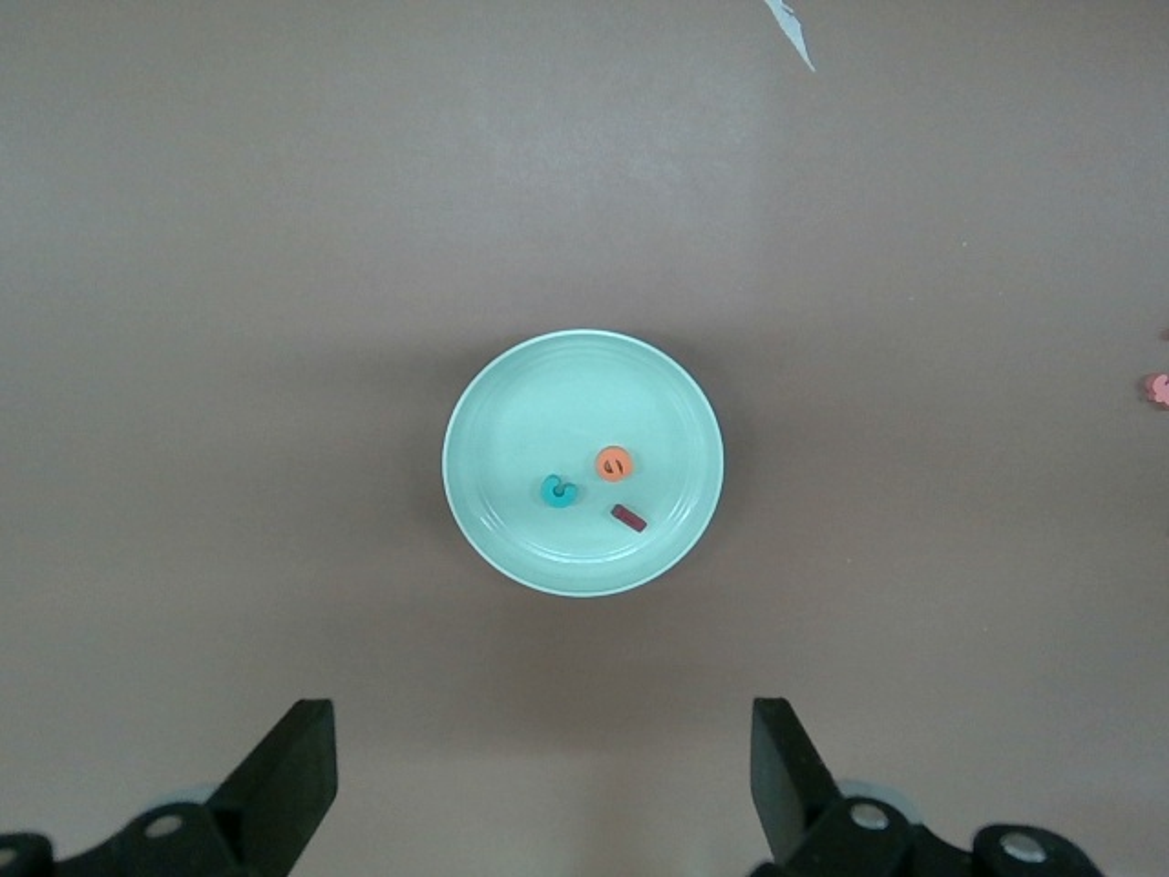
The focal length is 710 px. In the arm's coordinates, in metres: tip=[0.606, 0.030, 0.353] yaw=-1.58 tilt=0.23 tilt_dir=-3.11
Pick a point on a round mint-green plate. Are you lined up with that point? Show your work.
Round mint-green plate: pixel (561, 397)
Where the gripper would land: (570, 379)
Error right in the picture ≈ -0.007 m
Error up in the picture ≈ -0.012 m
Picture right, in the arm's axes = (cos(yaw), sin(yaw)) = (cos(-1.58), sin(-1.58)) = (-0.009, -1.000)
Picture up, in the arm's axes = (-sin(yaw), cos(yaw)) = (1.000, -0.009)
Move = error right · picture right + error up · picture up = -0.007 · (-0.009, -1.000) + (-0.012) · (1.000, -0.009) = (-0.012, 0.007) m
Goal = tip + move = (0.606, 0.030) + (-0.012, 0.007) = (0.594, 0.037) m
Distance to move = √((-0.012)² + 0.007²) = 0.014 m
Lined up (within 0.02 m)? 0.014 < 0.02, so yes
